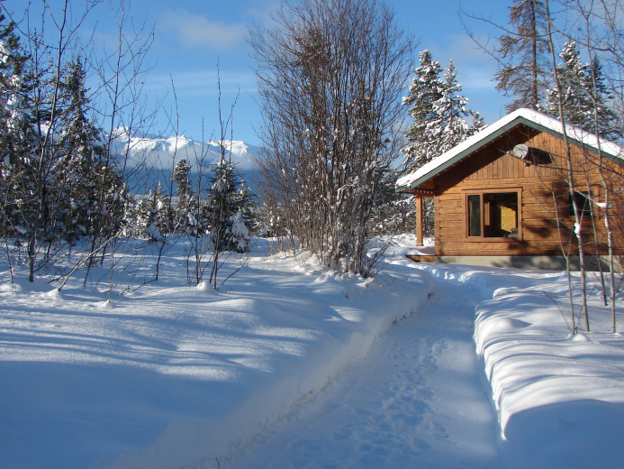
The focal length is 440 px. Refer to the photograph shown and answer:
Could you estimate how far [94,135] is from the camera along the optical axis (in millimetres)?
6914

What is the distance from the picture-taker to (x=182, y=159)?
22.3 feet

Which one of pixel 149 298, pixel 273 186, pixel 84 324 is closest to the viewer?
pixel 84 324

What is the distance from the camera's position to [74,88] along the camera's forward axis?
6141mm

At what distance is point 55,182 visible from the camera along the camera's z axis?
21.4 ft

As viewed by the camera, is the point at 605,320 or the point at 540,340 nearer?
the point at 540,340

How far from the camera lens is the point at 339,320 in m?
6.00

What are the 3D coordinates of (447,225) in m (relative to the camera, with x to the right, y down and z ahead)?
(4.88, -0.34, 16.08)

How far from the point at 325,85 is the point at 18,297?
23.7 ft

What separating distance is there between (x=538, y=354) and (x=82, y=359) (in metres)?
4.36

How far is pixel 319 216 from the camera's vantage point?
982 cm

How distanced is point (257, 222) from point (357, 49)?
1785 centimetres

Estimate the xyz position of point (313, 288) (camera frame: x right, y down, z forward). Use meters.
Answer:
(0.03, 0.90, 7.42)

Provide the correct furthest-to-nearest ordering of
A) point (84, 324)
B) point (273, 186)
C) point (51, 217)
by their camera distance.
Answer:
point (273, 186)
point (51, 217)
point (84, 324)

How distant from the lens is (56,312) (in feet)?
13.6

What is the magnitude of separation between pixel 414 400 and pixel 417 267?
1136 cm

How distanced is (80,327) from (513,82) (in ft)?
19.5

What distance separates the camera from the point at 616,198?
7949 mm

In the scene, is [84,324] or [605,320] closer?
[84,324]

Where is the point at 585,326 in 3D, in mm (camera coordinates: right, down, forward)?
(3730, 1257, 6078)

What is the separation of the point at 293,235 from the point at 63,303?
30.7ft

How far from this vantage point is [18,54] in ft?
20.1

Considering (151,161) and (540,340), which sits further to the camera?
(151,161)
